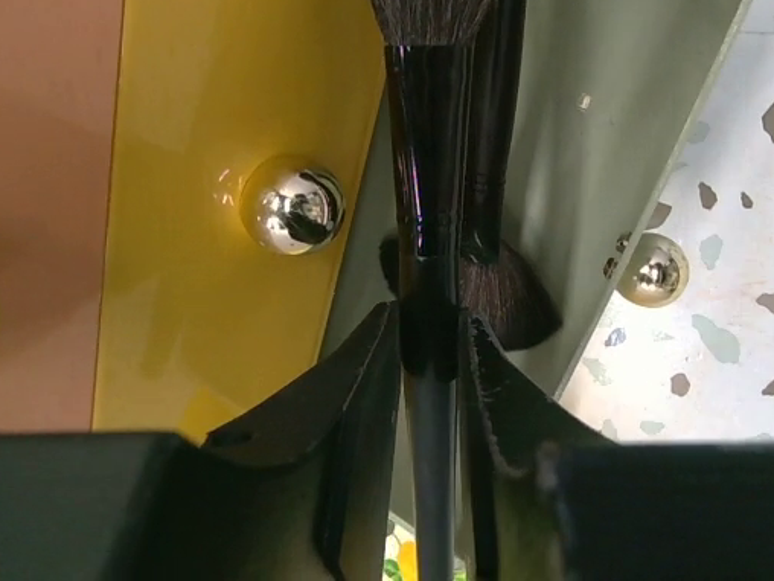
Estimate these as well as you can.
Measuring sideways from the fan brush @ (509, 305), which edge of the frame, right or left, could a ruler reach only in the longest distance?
left

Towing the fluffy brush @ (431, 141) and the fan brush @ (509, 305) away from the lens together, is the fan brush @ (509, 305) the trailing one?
no

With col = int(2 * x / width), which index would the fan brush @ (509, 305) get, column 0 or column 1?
column 1

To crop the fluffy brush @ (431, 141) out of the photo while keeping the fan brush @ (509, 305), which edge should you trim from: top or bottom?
top

